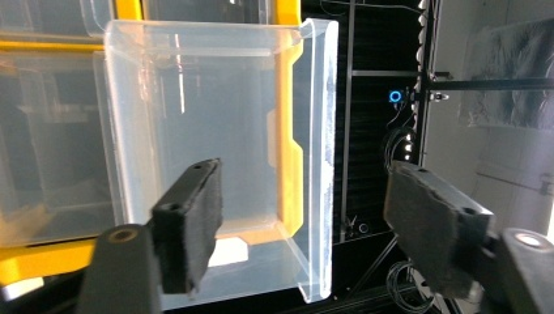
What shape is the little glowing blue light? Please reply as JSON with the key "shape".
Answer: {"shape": "ring"}
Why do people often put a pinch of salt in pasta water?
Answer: They salt the water so the pasta takes on more flavor as it cooks.
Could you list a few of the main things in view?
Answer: Clear plastic bins, yellow frames, black gripper jaws, cables
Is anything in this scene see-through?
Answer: Yes, there is see-through plastic in the scene.
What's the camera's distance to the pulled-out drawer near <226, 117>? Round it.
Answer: approx. 0.2 m
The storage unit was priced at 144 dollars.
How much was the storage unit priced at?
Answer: It was priced at 144 dollars.
